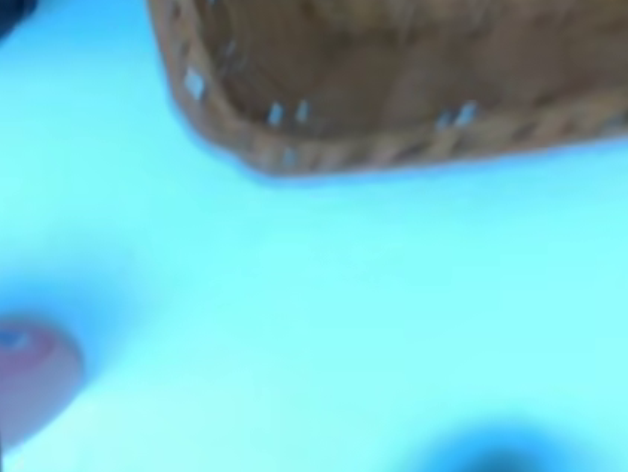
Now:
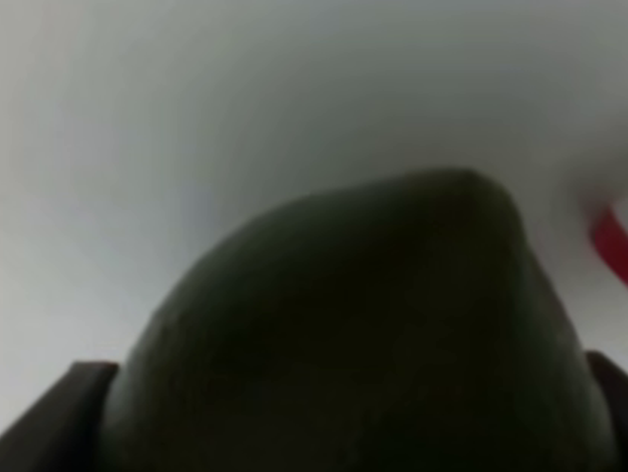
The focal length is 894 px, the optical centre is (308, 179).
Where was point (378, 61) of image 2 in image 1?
[477, 435]
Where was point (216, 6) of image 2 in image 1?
[408, 402]
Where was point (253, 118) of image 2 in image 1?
[417, 453]
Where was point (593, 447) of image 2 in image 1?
on the gripper
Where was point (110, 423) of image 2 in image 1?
on the gripper
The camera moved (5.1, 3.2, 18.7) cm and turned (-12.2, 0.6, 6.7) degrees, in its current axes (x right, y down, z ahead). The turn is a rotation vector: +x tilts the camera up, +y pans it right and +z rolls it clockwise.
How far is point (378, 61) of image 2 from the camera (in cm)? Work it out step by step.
In image 1: (477, 435)
Lens distortion: small
With the camera's turn undone = (477, 435) rotated by (12.2, -0.6, -6.7) degrees = (478, 218)
Disparity in y = 218 - 61 = 157 px
Pixels from centre = 218 - 179 = 39 px
Depth = (focal length * move down - pixels from centre * move ahead) / disparity = (894 * 3.2 - 39 * 18.7) / 157 = (2860.8 - 729.3) / 157 = 2131.5 / 157 = 13.6 cm
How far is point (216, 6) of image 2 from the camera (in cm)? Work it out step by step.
In image 1: (408, 402)
Lens distortion: small
With the camera's turn undone = (408, 402) rotated by (12.2, -0.6, -6.7) degrees = (410, 195)
Disparity in x = 410 - 216 = 194 px
Pixels from centre = 410 - 308 = 102 px
Depth = (focal length * move right - pixels from centre * move ahead) / disparity = (894 * 5.1 - 102 * 18.7) / 194 = (4559.4 - 1907.4) / 194 = 2652 / 194 = 13.7 cm
